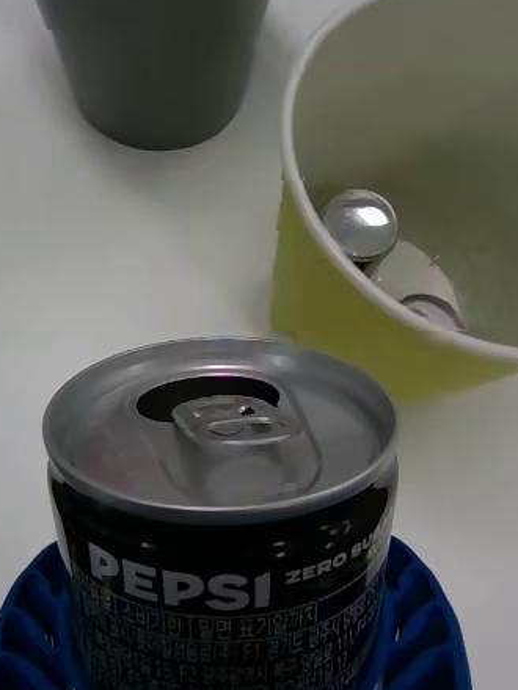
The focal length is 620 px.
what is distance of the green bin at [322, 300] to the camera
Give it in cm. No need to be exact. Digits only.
32
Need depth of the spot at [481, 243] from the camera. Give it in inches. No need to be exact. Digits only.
19
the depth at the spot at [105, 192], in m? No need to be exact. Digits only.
0.50
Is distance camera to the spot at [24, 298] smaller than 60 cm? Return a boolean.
true
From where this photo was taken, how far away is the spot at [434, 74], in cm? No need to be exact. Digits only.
37
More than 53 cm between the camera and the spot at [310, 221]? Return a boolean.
false
